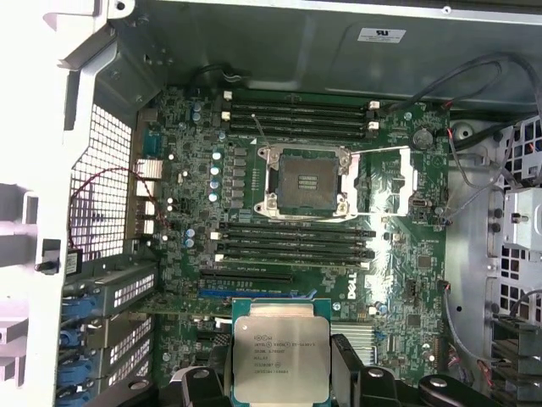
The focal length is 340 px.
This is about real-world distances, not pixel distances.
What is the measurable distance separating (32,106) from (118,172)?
17.0cm

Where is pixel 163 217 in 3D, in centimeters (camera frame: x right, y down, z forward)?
(-10.6, 1.0, 32.6)

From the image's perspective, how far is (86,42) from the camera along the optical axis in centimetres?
19.2

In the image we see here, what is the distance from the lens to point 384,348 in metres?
0.33

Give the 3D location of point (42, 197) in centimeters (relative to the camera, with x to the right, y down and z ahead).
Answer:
(-12.6, -0.6, 18.2)

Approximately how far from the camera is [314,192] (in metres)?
0.33

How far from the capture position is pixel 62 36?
0.19 meters

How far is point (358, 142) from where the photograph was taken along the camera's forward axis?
336 mm

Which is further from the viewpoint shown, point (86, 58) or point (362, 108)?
point (362, 108)

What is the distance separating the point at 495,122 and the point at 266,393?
1.216 ft

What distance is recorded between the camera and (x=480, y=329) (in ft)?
1.14

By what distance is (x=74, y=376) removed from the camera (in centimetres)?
20.5

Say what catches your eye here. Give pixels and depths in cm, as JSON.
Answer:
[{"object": "cpu", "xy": [280, 359], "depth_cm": 14.2}]

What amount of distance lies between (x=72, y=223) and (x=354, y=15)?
0.712ft

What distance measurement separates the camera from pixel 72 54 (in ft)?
0.63

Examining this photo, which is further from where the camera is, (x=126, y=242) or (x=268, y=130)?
(x=268, y=130)

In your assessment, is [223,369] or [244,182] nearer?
[223,369]

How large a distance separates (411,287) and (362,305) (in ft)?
0.17
